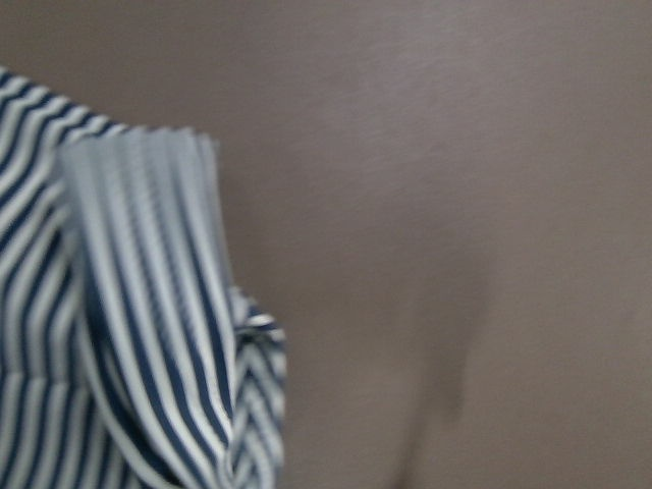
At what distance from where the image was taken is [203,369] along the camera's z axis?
5.68 inches

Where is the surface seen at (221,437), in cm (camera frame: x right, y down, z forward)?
(-3.3, 6.0, 14.6)

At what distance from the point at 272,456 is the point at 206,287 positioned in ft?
0.205

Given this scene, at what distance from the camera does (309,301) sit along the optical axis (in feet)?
0.539

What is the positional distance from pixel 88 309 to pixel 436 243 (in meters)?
0.120

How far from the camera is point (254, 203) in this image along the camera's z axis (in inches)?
6.27

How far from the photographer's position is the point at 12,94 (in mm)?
141

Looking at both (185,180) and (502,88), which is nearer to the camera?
(185,180)

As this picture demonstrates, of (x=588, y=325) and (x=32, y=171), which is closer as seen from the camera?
(x=32, y=171)

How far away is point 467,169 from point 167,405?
0.132 m

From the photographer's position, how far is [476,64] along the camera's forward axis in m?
0.180

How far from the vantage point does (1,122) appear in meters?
0.142

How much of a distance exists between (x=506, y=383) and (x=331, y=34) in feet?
0.482

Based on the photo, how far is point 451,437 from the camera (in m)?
0.179

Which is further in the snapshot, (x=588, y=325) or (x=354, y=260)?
(x=588, y=325)

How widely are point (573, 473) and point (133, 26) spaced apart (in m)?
0.234

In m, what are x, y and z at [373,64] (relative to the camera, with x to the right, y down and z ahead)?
(0.017, -0.064, 0.169)

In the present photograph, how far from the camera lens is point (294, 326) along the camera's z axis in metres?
0.163

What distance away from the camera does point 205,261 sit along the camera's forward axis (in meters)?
0.152

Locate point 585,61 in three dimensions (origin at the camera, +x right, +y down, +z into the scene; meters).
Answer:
(0.105, -0.074, 0.192)

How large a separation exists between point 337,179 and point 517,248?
77 mm
